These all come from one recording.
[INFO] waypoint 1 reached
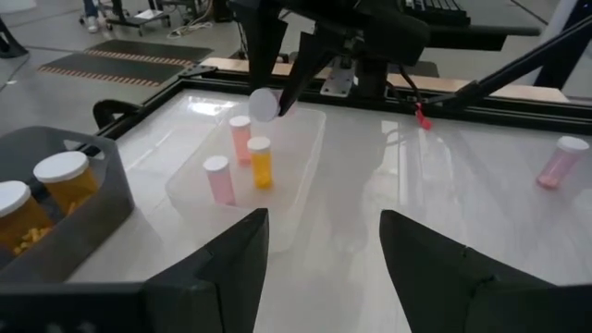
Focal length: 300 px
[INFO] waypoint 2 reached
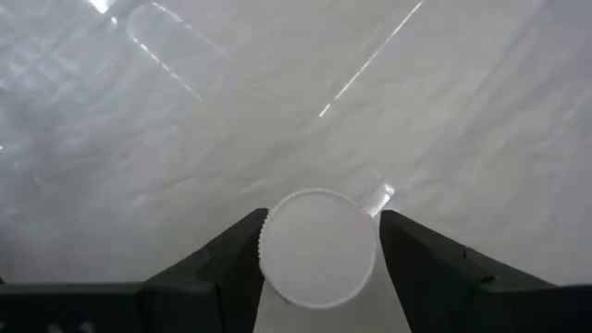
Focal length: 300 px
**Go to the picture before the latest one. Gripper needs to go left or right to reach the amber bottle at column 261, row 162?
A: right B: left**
B: left

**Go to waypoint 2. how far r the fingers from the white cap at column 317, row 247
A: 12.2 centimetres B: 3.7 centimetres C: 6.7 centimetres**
B: 3.7 centimetres

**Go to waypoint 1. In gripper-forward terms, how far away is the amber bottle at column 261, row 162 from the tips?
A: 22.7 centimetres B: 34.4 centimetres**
A: 22.7 centimetres

